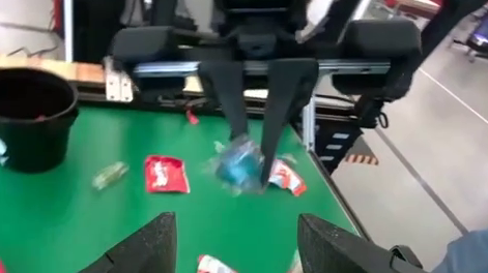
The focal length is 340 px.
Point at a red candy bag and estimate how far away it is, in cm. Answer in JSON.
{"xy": [165, 167], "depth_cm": 60.8}
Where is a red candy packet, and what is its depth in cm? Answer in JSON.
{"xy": [216, 272], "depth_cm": 46.5}
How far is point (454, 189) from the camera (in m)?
2.407
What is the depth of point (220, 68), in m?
0.207
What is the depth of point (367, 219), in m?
1.954
